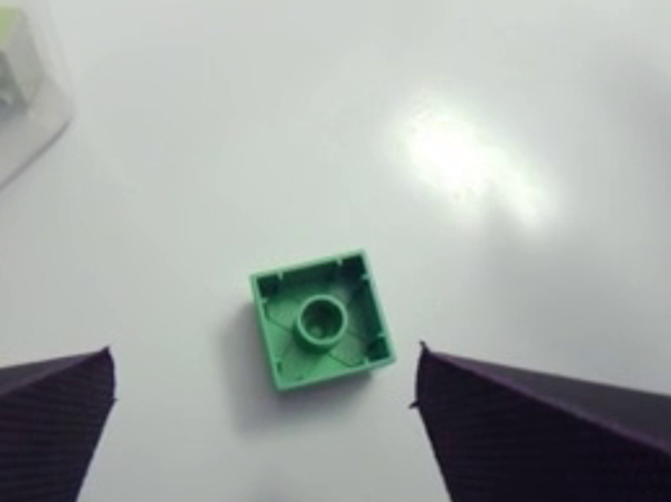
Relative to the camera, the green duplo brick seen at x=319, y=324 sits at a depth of 16.0 centimeters.
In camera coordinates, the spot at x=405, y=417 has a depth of 16.7 centimeters.
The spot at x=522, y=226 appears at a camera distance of 18.9 centimeters.
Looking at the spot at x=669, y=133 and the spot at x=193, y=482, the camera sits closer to the spot at x=193, y=482.
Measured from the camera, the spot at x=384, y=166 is 19.0 centimeters away.
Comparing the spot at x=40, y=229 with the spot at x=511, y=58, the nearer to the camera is the spot at x=40, y=229.
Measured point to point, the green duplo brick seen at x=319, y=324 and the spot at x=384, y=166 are 6.0 centimeters apart.
